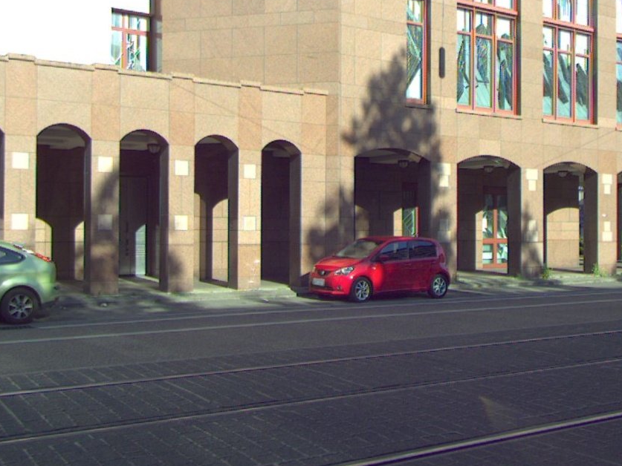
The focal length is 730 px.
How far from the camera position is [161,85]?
16549 millimetres

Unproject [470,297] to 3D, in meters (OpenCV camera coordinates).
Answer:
(3.93, 1.53, 18.30)

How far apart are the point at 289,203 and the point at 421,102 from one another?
17.0 feet

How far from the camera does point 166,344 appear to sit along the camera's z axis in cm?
1079

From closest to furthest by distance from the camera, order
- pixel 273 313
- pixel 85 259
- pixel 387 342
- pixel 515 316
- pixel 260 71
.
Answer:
pixel 387 342 → pixel 515 316 → pixel 273 313 → pixel 85 259 → pixel 260 71

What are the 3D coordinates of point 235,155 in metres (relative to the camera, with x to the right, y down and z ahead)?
(-1.86, -1.82, 17.68)

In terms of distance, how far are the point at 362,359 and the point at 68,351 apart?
4.33 m

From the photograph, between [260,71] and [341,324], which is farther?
[260,71]

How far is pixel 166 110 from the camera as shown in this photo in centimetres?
1666

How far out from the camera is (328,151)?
1900 centimetres

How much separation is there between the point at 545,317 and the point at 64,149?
39.6 ft

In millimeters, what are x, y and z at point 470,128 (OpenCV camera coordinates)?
(4753, -3012, 22034)

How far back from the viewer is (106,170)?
15.9 m

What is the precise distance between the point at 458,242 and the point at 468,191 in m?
1.79

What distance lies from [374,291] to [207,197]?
6.08m

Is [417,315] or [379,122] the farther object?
[379,122]

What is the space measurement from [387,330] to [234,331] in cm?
251

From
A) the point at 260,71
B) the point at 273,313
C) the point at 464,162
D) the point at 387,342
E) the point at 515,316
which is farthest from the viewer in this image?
the point at 464,162

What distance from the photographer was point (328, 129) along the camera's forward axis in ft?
62.3

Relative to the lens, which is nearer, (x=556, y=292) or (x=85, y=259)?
(x=85, y=259)

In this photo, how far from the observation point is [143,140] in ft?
58.7

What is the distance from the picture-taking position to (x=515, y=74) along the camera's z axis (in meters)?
23.1

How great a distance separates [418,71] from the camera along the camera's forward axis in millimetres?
21098
